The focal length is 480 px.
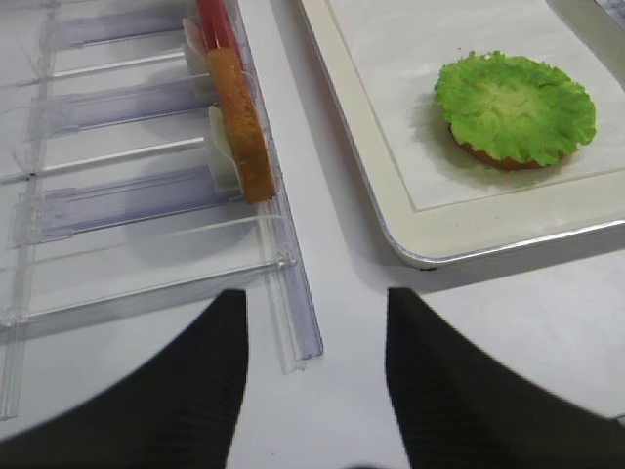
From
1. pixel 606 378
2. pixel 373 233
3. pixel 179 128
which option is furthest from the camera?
pixel 179 128

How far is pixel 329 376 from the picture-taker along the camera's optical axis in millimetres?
289

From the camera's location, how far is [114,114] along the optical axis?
1.362 feet

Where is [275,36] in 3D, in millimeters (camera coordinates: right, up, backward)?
(-36, 169, -462)

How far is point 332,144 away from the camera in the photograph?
38.9cm

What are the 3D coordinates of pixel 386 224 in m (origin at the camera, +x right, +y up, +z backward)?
(0.049, -0.008, -0.323)

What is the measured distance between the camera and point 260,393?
287 millimetres

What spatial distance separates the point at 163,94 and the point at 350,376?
290mm

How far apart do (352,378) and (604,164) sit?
24.3 centimetres

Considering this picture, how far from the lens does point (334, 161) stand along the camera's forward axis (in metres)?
0.38

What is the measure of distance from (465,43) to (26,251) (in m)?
0.41

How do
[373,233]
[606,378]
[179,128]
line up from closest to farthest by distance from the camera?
1. [606,378]
2. [373,233]
3. [179,128]

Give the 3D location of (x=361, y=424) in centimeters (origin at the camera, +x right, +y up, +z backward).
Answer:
(2.7, -12.1, -27.4)

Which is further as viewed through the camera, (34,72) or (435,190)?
(34,72)

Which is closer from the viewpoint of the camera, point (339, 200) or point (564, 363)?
point (564, 363)

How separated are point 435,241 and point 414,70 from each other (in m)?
0.18

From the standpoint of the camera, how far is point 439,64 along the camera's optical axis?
1.417 feet

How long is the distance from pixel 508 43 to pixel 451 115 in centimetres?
13.7

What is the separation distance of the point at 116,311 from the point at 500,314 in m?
0.25

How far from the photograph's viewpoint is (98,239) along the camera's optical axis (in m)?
0.35

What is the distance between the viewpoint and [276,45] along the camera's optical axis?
45.6 cm

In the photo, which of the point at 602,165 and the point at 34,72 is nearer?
the point at 602,165

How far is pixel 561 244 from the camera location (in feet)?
1.08
